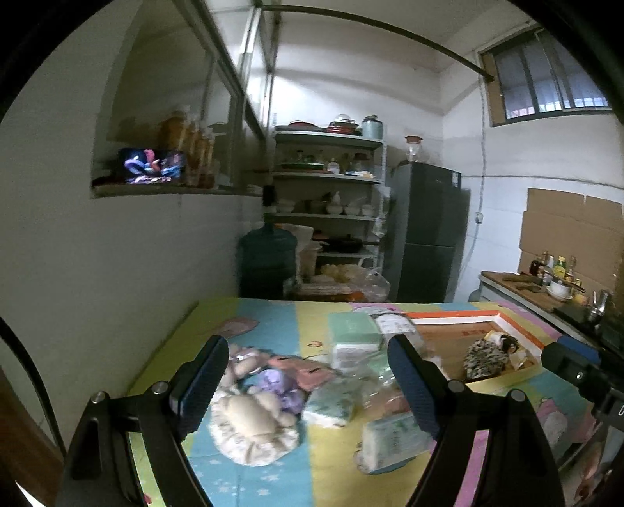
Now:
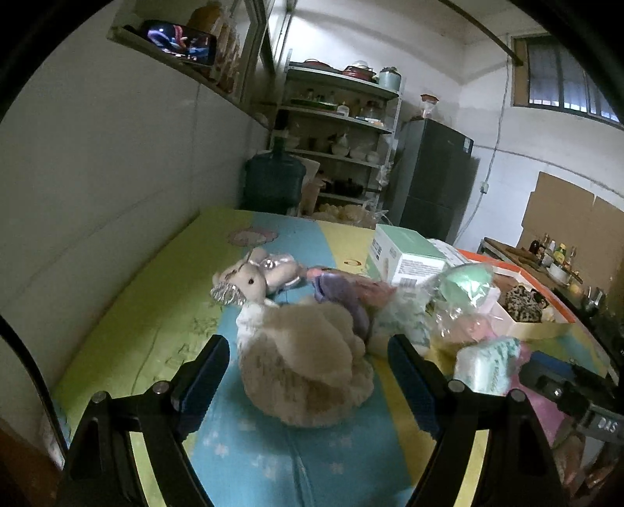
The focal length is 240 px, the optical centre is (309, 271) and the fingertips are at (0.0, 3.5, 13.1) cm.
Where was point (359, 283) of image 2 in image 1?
[299, 371]
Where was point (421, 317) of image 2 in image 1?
[348, 395]
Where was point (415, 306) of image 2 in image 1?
[348, 384]
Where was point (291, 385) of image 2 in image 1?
[239, 441]
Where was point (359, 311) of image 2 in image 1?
[294, 394]
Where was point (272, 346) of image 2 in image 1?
[227, 418]
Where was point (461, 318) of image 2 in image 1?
[380, 394]
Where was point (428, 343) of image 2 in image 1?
[346, 415]
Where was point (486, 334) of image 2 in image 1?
[400, 408]
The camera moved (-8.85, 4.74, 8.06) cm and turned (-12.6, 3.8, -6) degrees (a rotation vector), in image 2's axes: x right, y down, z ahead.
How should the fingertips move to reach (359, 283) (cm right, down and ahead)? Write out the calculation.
Same point in image 1: (299, 371)
Lens distortion: small
Without the rotation = (299, 371) rotated by (12.6, -3.8, 6) degrees = (277, 312)
Shift in x = 277 − 359 = -82 px
Pixels from centre = 277 − 309 = -32 px
Depth = (focal length × move right − pixels from centre × move ahead) ÷ shift = (240 × (-8.85) − (-32) × 8.06) ÷ (-82) = (-2124 − (-257.92)) ÷ (-82) = -1866.08 ÷ (-82) = 22.8 cm
Right of the camera = (x − centre x) × depth ÷ focal length = (359 − 309) × 22.8 ÷ 240 = 4.8 cm
Down from the camera = (y − centre y) × depth ÷ focal length = (283 − 271) × 22.8 ÷ 240 = 1.1 cm
Offset = (right, down, depth) − fingertips = (4.8, 1.1, 22.8) − (0.0, 3.5, 13.1) = (4.8, -2.4, 9.7) cm
If I closed now, would that point be between the fingertips? no
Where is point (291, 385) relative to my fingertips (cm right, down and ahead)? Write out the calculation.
Same point in image 1: (239, 441)
Lens distortion: too large to triangulate
Estimated depth ≈ 14.0 cm
Right of the camera ≈ -1.1 cm
Down from the camera ≈ 7.2 cm
Offset = (right, down, depth) − fingertips = (-1.1, 7.2, 14.0) − (0.0, 3.5, 13.1) = (-1.1, 3.7, 0.9) cm
If I closed now, would that point be between the fingertips? no
